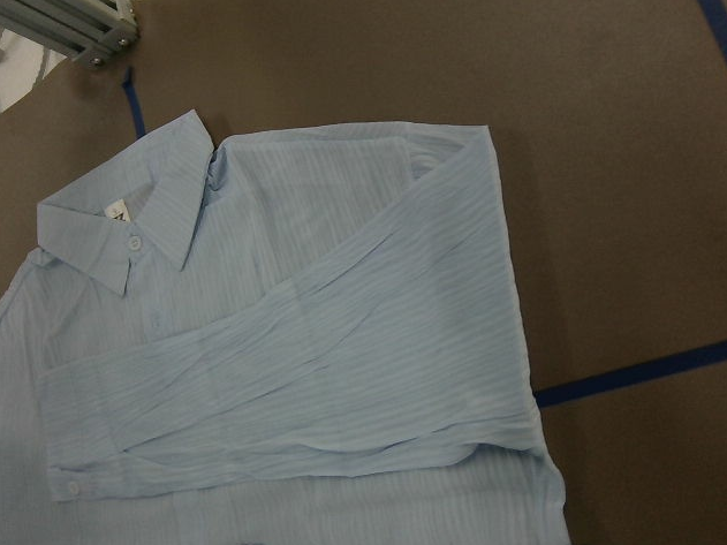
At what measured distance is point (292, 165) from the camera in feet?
1.286

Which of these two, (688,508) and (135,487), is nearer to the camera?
(688,508)

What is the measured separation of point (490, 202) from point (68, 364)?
0.395m

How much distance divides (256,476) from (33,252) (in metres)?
0.309

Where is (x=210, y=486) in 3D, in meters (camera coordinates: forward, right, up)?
(0.404, -0.116, -0.162)

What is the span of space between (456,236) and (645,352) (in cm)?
12.4

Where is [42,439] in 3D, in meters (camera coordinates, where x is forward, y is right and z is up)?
(0.488, -0.294, -0.153)

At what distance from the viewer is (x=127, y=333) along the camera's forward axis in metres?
0.451

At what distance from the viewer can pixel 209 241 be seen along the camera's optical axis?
420 millimetres

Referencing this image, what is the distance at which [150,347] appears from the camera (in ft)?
1.435

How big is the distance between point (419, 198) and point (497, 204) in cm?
5.1

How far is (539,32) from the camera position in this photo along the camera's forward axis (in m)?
0.323

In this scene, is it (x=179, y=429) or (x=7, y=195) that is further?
(x=7, y=195)

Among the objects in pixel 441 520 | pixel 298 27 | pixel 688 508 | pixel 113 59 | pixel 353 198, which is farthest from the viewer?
pixel 113 59

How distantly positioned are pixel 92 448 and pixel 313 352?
0.235 meters

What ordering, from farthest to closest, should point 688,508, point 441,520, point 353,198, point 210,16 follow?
point 210,16
point 353,198
point 441,520
point 688,508

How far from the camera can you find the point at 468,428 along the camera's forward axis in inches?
12.27

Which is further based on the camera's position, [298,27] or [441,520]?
[298,27]

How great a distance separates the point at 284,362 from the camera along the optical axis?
15.08 inches

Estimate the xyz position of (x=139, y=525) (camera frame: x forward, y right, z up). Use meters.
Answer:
(0.432, -0.181, -0.205)

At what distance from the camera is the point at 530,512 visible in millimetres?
307

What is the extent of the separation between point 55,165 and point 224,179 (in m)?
0.203

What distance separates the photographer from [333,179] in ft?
1.236
